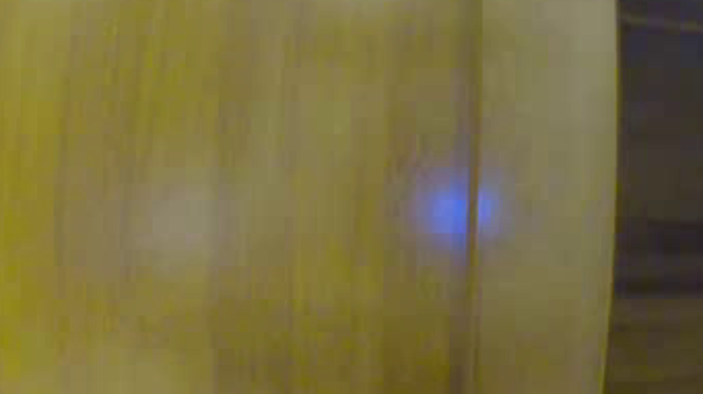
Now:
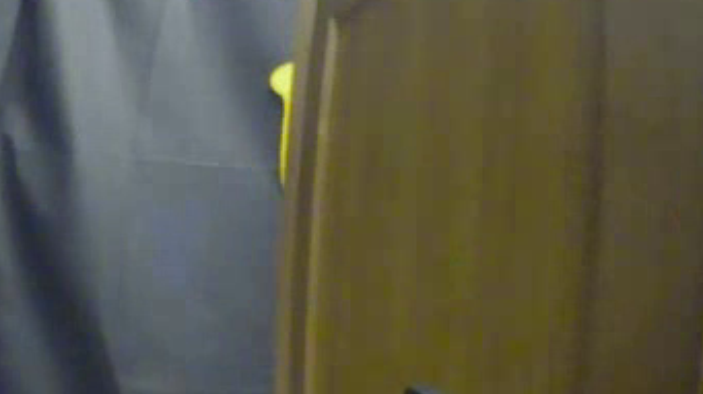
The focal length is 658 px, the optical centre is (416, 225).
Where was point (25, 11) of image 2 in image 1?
out of view
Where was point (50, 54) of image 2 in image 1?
out of view
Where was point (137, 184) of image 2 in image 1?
out of view
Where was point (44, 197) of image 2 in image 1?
out of view
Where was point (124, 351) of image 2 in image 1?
out of view
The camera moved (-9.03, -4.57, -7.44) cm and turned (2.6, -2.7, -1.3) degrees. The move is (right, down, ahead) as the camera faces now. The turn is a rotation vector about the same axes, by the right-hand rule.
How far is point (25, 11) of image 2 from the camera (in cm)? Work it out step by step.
Same point in image 1: out of view, so can't triangulate
Estimated depth ≈ 54.4 cm
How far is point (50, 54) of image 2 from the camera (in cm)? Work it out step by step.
Same point in image 1: out of view, so can't triangulate
Estimated depth ≈ 53.6 cm
